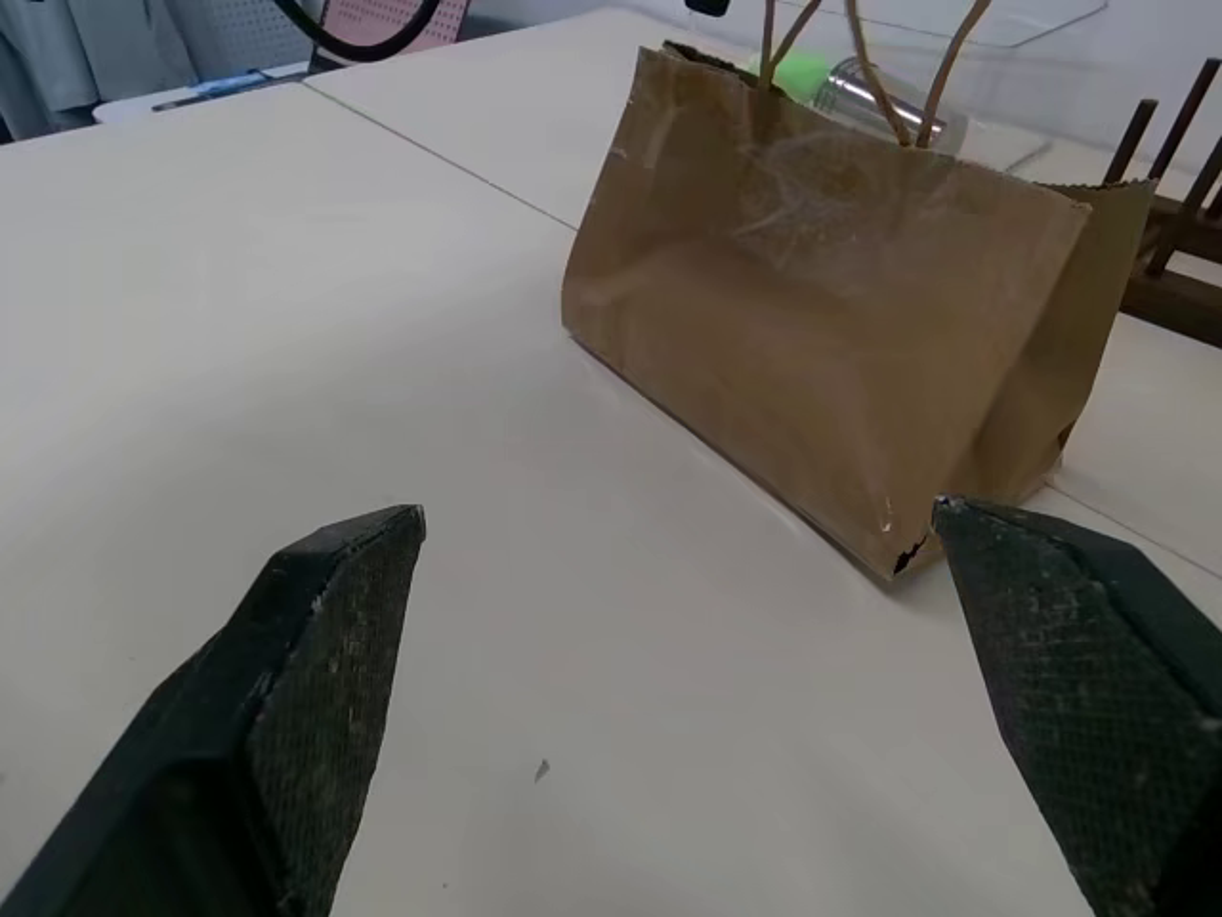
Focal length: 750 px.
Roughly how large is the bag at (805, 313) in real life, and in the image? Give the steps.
Real span ≈ 21.0 cm
Opposite edges: (577, 240), (1083, 403)
Span in the image = √((1083 − 577)² + (403 − 240)²) = 532 px
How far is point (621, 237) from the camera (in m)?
0.32
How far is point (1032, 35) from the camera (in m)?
0.57
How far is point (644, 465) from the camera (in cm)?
30.2
